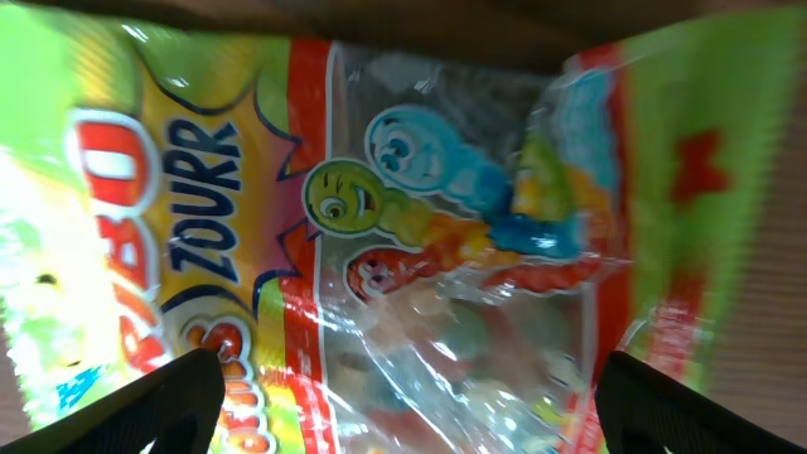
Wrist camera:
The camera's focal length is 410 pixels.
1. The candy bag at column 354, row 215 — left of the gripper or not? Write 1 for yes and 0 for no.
1
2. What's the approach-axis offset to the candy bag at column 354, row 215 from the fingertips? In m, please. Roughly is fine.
0.01 meters
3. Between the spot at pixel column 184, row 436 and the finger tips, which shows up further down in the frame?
the spot at pixel column 184, row 436
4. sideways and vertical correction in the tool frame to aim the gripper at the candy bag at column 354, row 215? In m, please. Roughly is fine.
left 0.01 meters and up 0.04 meters
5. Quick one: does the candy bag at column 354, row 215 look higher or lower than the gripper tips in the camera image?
higher
